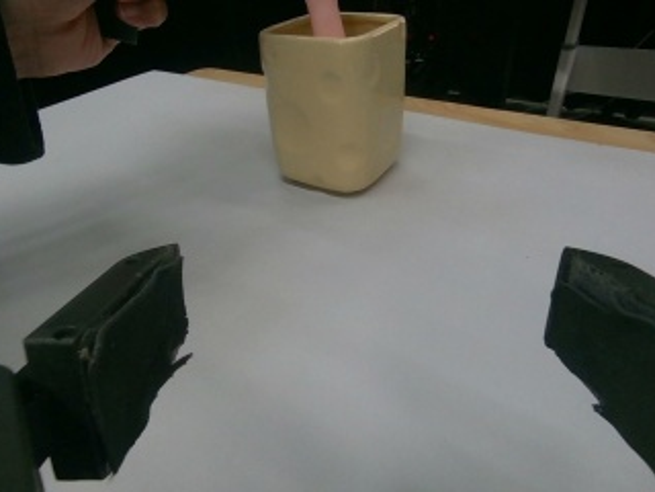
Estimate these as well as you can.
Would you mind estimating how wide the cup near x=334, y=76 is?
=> About 0.10 meters.
